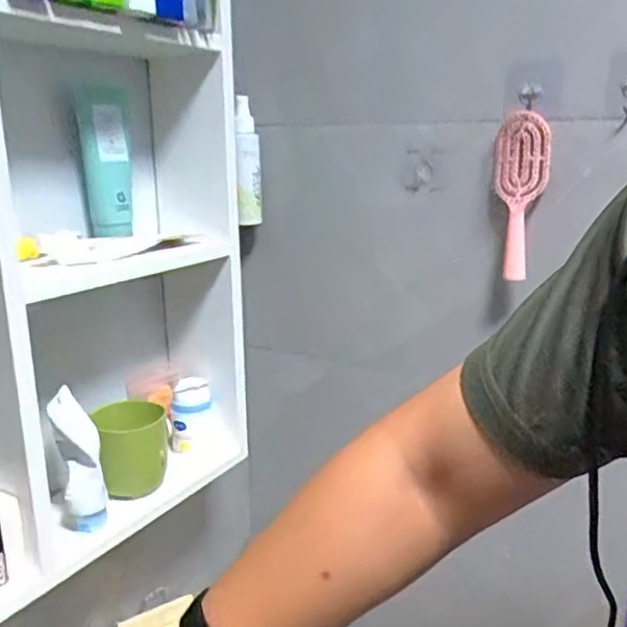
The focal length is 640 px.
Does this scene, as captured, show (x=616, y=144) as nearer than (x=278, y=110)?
Yes

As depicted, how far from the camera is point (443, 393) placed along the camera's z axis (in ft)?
1.261

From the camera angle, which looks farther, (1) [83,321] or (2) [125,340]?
(2) [125,340]

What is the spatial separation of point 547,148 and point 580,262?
34.5 centimetres

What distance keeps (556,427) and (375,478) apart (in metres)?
0.116

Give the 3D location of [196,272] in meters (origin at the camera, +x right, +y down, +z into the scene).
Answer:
(-0.117, -0.041, 0.642)

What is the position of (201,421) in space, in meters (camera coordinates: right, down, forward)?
(-0.124, 0.119, 0.709)

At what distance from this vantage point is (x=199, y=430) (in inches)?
27.94

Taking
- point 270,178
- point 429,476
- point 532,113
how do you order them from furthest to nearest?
point 270,178, point 532,113, point 429,476

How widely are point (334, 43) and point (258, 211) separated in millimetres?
218

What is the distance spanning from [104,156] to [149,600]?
1.765ft

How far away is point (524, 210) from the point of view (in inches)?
25.54

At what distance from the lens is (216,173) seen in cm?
81.2

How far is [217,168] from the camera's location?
0.802 metres

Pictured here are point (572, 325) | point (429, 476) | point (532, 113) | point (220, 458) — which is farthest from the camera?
point (220, 458)

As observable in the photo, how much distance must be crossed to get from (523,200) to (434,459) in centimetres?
36.6

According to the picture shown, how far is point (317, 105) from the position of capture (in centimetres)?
75.9

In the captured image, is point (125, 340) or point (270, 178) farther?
point (270, 178)

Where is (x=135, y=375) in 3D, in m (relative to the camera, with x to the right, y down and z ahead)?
(-0.198, 0.069, 0.717)

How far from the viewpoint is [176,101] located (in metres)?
0.708

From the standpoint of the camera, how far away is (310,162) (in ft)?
2.682

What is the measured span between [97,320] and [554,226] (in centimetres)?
45.0

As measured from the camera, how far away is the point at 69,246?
0.570m
